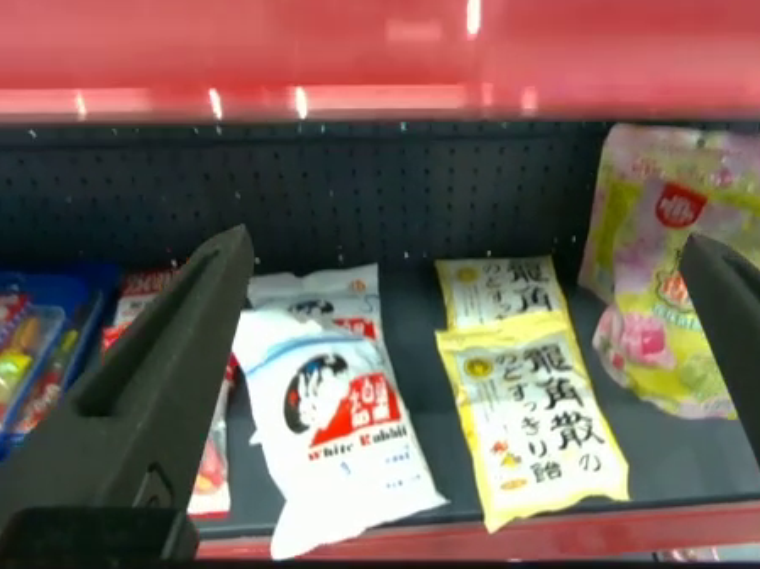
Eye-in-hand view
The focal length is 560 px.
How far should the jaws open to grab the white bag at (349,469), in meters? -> The white bag at (349,469) is roughly 0.106m across.
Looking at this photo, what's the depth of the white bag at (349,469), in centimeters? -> Relative to the camera, the white bag at (349,469) sits at a depth of 37.7cm.
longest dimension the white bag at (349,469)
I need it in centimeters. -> Tip to tip, the white bag at (349,469) measures about 17.0cm.
